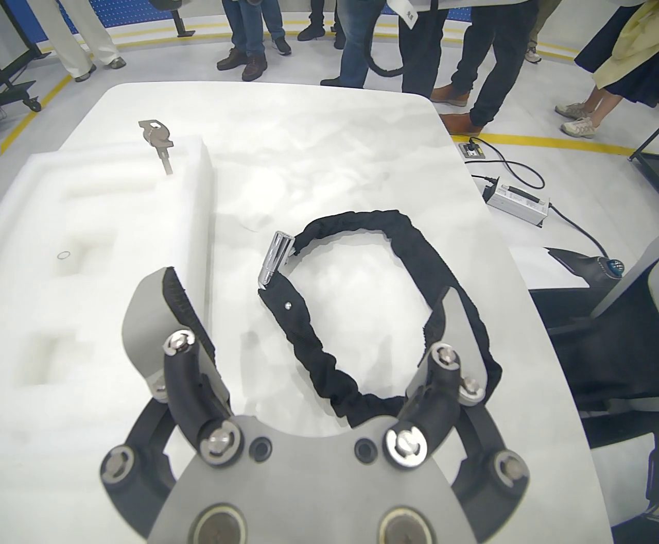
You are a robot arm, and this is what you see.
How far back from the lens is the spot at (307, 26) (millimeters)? 2133 mm
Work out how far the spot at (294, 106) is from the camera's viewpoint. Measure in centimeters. 40.6 cm
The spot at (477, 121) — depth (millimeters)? 1371 mm
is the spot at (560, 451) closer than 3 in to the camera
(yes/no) no
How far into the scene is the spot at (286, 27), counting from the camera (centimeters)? 213.3 cm
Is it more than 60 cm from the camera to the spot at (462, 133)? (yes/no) yes
